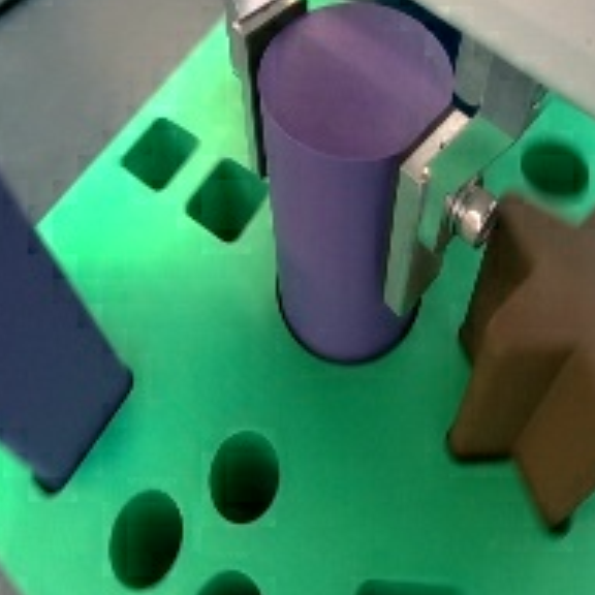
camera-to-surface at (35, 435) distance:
5.4 inches.
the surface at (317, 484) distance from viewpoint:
5.7 inches.
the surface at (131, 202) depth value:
7.9 inches.
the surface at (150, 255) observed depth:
7.4 inches.
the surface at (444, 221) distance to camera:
4.4 inches.
